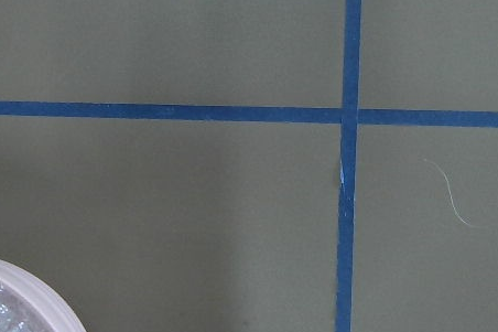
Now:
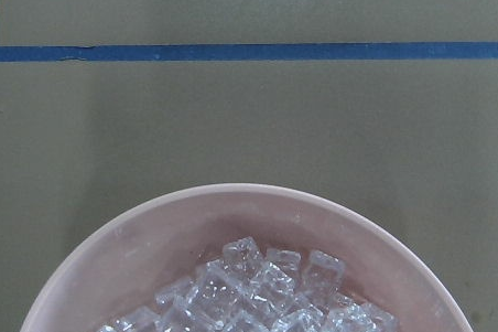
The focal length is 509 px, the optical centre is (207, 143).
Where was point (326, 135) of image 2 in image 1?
[72, 183]
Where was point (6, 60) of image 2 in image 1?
out of view
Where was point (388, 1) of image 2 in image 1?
[128, 67]
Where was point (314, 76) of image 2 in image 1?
[64, 131]
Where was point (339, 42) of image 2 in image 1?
[86, 102]
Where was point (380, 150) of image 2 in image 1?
[116, 198]
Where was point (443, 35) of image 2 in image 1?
[172, 99]
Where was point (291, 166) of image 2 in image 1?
[42, 209]
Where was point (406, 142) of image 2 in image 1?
[137, 191]
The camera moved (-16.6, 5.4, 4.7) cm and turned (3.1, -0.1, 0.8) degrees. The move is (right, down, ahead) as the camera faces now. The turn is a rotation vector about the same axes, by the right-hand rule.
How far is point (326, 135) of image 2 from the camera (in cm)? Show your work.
Same point in image 1: (72, 183)
Lens distortion: small
With the camera's turn undone = (72, 183) rotated by (-3.1, 0.1, -0.8) degrees = (73, 213)
Parallax in x = 73 − 326 = -253 px
Pixels from centre = 73 − 207 = -134 px
Depth = (focal length × move right − pixels from centre × move ahead) / parallax = (509 × (-16.6) − (-134) × 4.7) / (-253) = (-8449.4 − (-629.8)) / (-253) = -7819.6 / (-253) = 30.9 cm
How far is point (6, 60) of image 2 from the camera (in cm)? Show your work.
Same point in image 1: out of view, so can't triangulate
Estimated depth ≈ 33.4 cm
